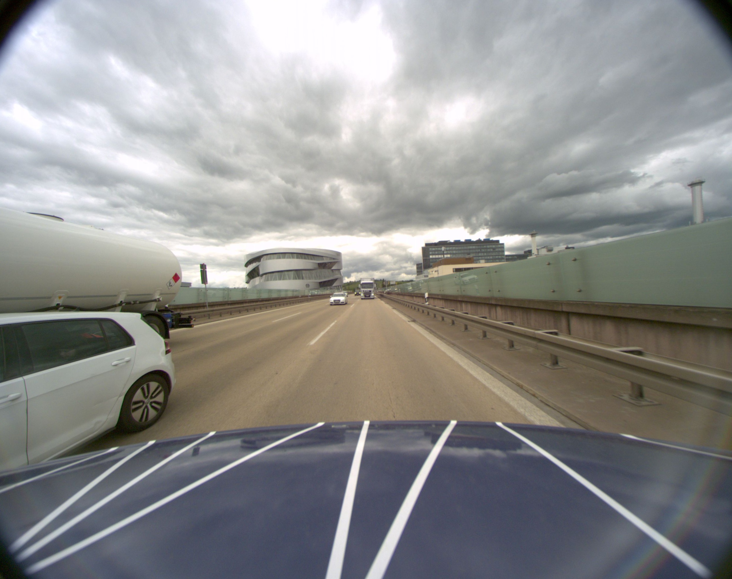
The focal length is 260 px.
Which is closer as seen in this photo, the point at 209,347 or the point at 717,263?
the point at 717,263

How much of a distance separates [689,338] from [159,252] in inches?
462

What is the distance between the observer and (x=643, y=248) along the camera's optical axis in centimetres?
367

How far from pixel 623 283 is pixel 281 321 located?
1420 centimetres

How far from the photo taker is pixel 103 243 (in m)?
6.30

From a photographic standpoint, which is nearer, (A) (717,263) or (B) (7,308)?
(A) (717,263)

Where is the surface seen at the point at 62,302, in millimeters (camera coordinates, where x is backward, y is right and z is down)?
(-5217, -6194, 197)

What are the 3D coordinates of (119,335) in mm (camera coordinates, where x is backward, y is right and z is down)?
(-3010, -2901, 500)

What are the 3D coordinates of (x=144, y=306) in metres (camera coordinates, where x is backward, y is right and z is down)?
(-7.13, -6.19, 0.40)

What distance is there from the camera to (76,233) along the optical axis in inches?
234

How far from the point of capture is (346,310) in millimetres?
21179

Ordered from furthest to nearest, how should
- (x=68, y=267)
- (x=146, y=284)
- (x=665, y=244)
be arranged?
1. (x=146, y=284)
2. (x=68, y=267)
3. (x=665, y=244)

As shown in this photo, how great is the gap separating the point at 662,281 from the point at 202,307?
20111 millimetres

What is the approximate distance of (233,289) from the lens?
2091 centimetres

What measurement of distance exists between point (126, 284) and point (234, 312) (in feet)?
50.8

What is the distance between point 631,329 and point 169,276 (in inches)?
430

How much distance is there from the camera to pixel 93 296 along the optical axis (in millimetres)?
5777

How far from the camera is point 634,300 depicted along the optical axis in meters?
3.92

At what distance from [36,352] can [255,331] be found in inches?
375

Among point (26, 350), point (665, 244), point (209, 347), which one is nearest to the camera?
point (26, 350)

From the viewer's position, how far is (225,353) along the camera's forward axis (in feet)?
24.3

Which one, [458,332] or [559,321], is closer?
[559,321]

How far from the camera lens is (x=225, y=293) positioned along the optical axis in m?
19.8
